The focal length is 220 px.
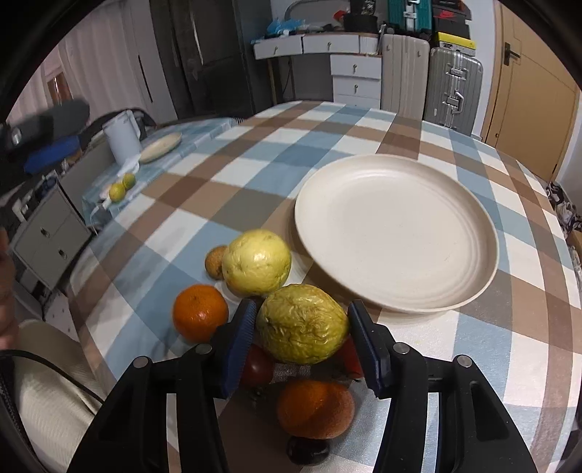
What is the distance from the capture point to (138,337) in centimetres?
15.0

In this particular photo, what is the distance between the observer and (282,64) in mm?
1578

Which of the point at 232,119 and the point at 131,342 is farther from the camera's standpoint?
the point at 232,119

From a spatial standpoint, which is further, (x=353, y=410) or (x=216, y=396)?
(x=353, y=410)

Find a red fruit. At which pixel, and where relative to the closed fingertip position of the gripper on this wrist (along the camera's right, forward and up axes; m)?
(258,368), offset (-0.026, -0.015, -0.030)

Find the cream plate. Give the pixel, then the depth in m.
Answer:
[396,233], 0.196 m

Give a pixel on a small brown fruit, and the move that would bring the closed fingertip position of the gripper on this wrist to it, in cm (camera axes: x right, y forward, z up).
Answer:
(215,261), offset (-6.9, 3.8, 2.8)

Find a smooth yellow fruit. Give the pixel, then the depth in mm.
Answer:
(256, 262), 138 mm

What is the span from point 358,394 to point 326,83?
87.90 inches

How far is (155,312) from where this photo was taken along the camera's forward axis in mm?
166

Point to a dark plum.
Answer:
[307,451]

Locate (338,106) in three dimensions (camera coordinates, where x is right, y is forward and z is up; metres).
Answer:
(0.091, 0.471, 0.365)

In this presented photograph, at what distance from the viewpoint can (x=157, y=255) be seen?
0.209 m

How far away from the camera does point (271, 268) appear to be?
0.142m

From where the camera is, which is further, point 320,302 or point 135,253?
point 135,253

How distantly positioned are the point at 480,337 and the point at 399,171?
0.667 feet

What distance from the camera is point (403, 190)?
0.230 metres

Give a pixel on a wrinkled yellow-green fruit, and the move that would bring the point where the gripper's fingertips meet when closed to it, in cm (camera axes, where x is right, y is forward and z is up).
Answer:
[301, 323], offset (-0.1, -2.7, 0.2)

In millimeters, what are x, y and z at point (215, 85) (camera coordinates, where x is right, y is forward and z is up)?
(-826, 1587, 1597)

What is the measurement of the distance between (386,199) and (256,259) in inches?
6.28

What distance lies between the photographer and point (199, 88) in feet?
5.564

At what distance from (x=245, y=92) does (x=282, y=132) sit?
1.718 metres

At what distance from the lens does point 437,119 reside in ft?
3.526
